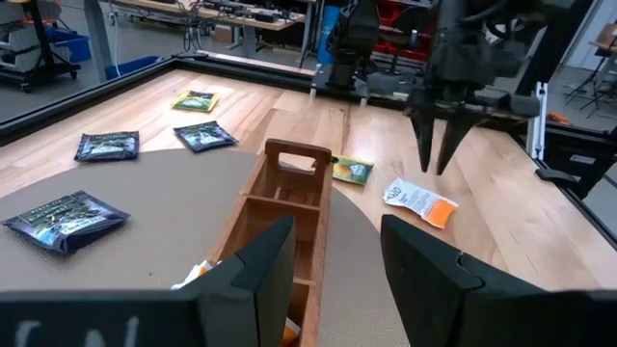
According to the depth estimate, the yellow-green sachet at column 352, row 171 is 416 millimetres from the camera.
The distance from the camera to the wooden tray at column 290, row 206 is 266 millimetres.
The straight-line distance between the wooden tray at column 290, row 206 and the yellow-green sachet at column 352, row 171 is 170 millimetres.
